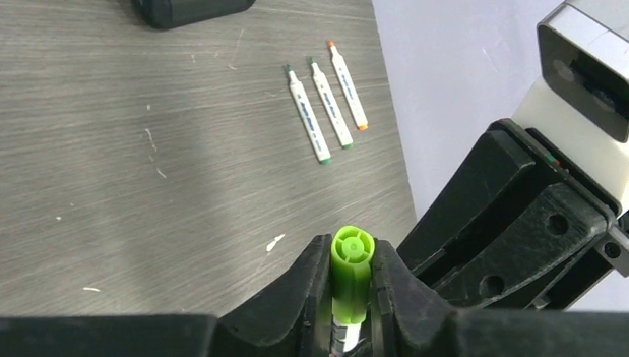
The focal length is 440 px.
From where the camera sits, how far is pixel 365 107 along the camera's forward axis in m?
0.572

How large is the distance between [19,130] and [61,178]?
3.6cm

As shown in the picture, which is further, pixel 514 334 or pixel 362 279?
pixel 362 279

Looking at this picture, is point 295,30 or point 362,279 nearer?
point 362,279

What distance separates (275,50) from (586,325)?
1.490 feet

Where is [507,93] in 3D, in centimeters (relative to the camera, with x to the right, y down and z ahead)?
(25.7, -11.4, 56.6)

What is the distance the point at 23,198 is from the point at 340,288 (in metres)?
0.238

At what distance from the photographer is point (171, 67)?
36.6 centimetres

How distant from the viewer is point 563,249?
143 mm

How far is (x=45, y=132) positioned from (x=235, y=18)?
0.201 metres

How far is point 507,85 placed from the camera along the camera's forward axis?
1.849ft

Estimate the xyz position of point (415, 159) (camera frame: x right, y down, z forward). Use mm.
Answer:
(152, -29, 652)

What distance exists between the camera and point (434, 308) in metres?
0.083

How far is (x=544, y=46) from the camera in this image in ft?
0.480

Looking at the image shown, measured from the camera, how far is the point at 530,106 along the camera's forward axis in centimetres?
17.3

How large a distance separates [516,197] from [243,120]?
0.295 m

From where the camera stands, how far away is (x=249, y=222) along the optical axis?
40.7 centimetres

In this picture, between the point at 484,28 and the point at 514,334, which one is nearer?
the point at 514,334

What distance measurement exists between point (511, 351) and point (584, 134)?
0.508ft

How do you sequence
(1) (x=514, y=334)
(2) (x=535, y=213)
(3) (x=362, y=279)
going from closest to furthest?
(1) (x=514, y=334), (3) (x=362, y=279), (2) (x=535, y=213)

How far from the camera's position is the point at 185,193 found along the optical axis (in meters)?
0.361

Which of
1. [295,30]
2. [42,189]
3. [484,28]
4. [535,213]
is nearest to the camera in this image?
[535,213]

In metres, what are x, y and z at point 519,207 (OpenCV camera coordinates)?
(0.081, 0.011, 0.165)
